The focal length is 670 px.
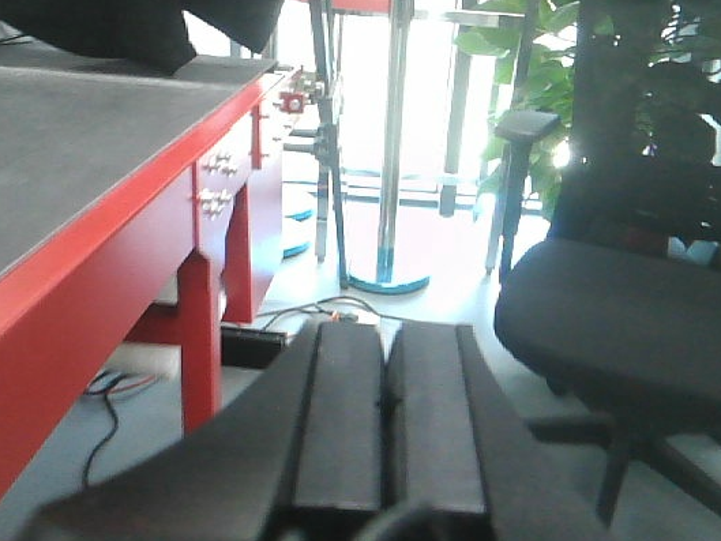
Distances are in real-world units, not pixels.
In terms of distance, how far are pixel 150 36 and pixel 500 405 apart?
94.8 cm

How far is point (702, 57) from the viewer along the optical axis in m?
1.20

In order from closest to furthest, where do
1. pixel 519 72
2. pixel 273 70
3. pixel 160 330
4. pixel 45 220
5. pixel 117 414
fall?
pixel 45 220, pixel 160 330, pixel 273 70, pixel 117 414, pixel 519 72

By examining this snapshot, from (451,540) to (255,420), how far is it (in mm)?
28

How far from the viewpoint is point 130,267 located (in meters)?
0.52

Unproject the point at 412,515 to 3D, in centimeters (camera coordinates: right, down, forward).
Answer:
(0.5, 2.5, 7.2)

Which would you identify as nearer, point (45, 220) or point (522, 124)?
point (45, 220)

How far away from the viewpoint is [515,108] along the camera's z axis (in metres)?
1.84

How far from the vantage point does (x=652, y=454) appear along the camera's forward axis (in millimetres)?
1230

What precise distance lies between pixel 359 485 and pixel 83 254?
411mm

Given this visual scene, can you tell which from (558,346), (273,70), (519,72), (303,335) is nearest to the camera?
(303,335)

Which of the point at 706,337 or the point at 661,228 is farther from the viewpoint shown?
the point at 661,228

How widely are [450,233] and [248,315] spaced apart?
154.1 centimetres

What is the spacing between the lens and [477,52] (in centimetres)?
215.5

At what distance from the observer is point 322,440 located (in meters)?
0.08

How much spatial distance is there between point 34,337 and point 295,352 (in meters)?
0.34

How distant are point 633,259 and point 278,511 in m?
1.29

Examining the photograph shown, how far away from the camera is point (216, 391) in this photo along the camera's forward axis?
2.720 ft

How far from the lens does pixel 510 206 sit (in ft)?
3.99

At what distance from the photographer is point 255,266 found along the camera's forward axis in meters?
1.01

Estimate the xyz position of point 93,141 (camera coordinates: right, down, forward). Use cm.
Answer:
(-26.0, -12.7, 65.5)

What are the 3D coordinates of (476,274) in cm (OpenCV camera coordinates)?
(37.6, 1.2, 217.3)

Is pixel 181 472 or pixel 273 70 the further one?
pixel 273 70
